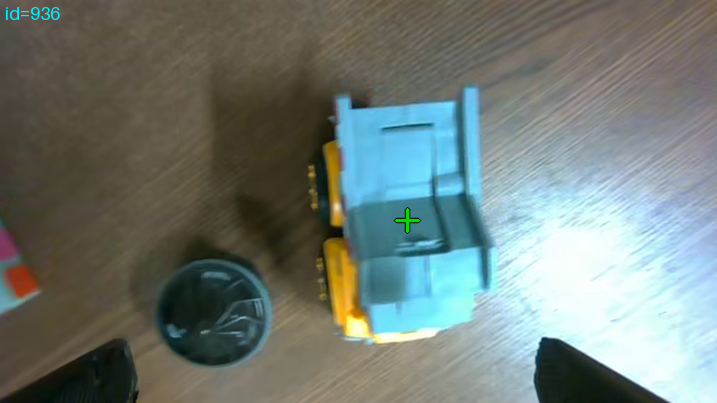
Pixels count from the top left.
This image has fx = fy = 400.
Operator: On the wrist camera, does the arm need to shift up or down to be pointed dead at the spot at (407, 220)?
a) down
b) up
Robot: b
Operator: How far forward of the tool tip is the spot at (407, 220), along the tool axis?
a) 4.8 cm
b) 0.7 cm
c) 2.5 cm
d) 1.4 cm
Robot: a
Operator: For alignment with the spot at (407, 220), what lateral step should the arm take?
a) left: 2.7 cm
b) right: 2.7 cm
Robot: b
